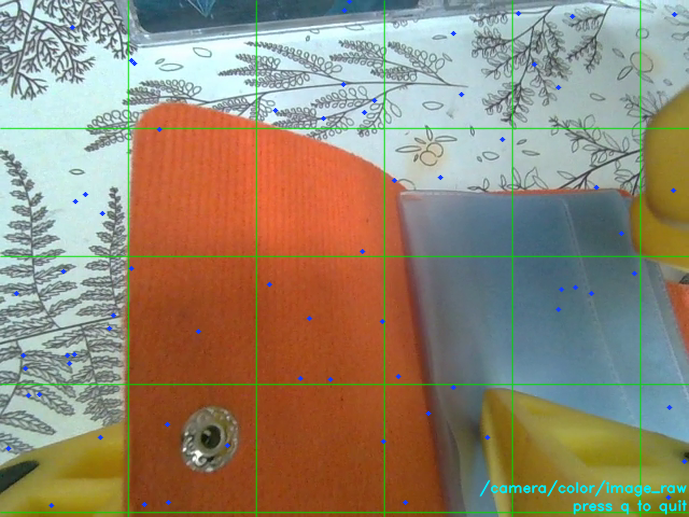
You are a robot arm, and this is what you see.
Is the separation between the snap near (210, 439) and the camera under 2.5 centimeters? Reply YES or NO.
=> NO
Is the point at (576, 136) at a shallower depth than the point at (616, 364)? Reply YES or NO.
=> NO
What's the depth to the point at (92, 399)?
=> Approximately 9.3 centimeters
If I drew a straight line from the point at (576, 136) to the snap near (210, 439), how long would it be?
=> Approximately 13.9 centimeters
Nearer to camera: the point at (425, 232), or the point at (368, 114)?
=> The point at (425, 232)
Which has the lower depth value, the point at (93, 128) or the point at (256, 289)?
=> The point at (256, 289)
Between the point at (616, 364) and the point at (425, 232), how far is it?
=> Approximately 5.8 centimeters
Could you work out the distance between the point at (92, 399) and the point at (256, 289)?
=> Approximately 5.6 centimeters
